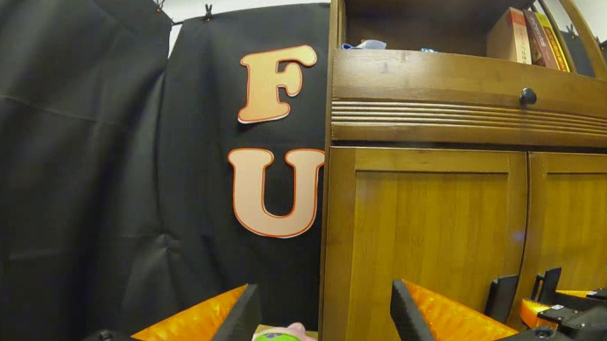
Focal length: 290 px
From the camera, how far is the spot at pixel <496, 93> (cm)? 31.2 centimeters
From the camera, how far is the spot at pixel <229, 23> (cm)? 103.4 centimeters
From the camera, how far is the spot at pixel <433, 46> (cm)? 72.9 centimeters
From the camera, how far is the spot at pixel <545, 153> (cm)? 28.6 centimeters
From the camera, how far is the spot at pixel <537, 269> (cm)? 27.0 centimeters
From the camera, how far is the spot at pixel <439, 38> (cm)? 72.7 centimeters
